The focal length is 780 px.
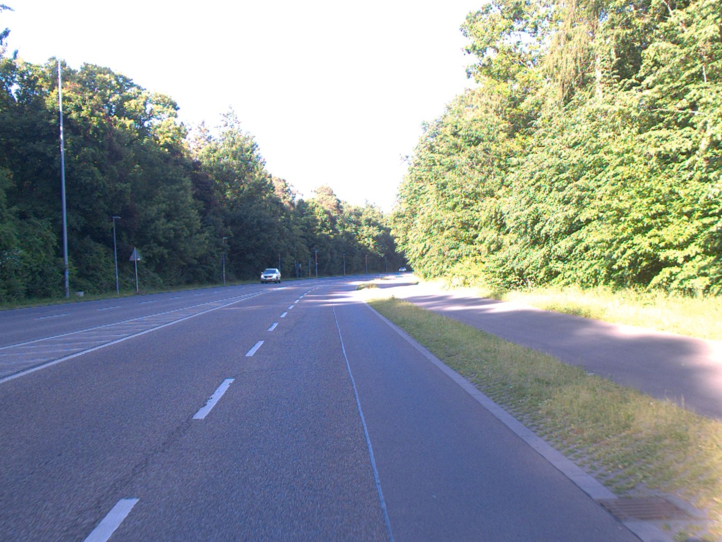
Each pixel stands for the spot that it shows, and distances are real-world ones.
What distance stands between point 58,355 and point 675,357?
10825mm

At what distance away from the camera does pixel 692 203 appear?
2169cm

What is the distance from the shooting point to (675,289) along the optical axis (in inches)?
834

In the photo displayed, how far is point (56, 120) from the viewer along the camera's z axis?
49.3m

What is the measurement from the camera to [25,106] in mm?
51115

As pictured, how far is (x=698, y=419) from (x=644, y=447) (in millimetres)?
1338

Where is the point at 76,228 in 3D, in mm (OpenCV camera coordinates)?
(-18696, -2664, 50910)

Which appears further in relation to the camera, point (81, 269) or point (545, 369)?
point (81, 269)

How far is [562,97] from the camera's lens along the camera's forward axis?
34.6m

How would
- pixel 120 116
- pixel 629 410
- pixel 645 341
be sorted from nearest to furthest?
pixel 629 410
pixel 645 341
pixel 120 116

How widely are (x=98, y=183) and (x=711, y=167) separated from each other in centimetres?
4302

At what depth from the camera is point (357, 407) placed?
8.96 metres

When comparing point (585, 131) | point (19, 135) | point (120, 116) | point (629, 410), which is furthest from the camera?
point (120, 116)

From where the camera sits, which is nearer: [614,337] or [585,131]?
[614,337]

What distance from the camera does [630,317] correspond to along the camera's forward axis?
2040 cm

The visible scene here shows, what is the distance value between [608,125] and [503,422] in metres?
20.5

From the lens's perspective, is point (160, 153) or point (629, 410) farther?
point (160, 153)

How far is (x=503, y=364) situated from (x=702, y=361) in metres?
3.12

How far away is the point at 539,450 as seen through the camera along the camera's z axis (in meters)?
7.00

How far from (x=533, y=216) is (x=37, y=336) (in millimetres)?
18751

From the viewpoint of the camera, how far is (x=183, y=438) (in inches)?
287

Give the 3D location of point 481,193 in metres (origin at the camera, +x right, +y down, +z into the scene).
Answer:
(7.50, -4.57, 49.05)

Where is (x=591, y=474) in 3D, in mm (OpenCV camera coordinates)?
(1796, 1515, 6179)
